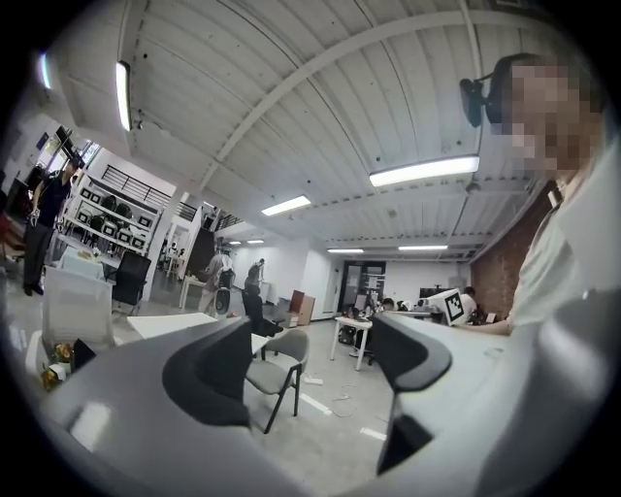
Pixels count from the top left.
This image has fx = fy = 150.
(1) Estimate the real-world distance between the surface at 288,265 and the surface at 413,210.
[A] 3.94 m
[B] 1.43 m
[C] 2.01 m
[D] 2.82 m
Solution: [A] 3.94 m
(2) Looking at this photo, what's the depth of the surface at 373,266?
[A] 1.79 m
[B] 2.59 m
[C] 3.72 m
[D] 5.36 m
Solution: [D] 5.36 m
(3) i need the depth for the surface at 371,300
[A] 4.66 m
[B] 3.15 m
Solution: [B] 3.15 m
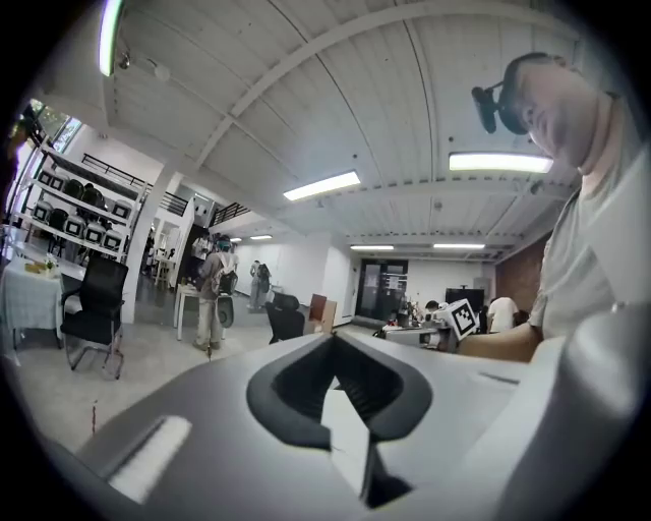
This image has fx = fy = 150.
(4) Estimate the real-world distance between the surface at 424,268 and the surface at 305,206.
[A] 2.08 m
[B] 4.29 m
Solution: [B] 4.29 m
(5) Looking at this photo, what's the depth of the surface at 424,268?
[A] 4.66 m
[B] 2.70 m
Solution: [A] 4.66 m
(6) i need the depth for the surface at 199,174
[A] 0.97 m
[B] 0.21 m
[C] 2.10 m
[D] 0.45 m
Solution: [C] 2.10 m
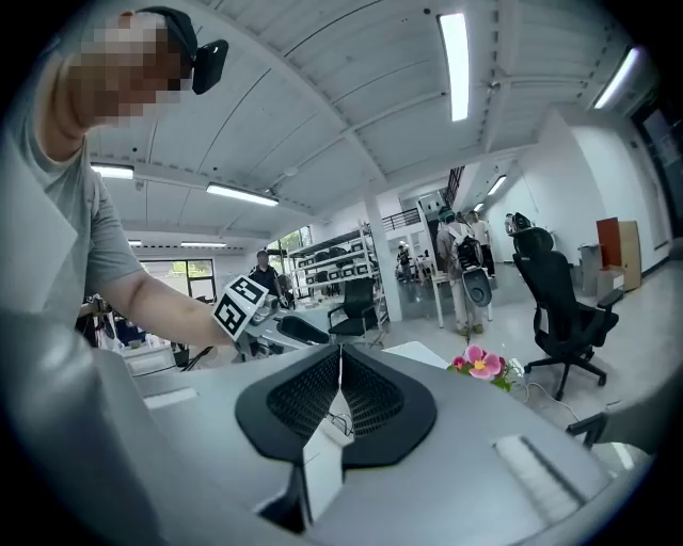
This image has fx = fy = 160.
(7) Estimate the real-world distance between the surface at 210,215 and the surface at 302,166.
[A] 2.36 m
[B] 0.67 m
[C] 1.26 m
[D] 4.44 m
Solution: [A] 2.36 m
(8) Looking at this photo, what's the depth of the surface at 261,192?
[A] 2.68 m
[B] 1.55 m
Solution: [A] 2.68 m
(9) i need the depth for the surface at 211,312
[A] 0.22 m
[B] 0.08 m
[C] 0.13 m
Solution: [A] 0.22 m
